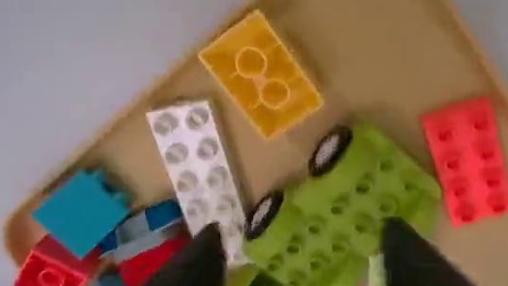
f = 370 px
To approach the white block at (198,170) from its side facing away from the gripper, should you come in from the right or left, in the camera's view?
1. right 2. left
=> 2.
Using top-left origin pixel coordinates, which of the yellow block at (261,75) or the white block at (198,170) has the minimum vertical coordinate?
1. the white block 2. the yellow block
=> 2.
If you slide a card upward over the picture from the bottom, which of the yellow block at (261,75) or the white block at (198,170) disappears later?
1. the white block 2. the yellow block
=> 2.
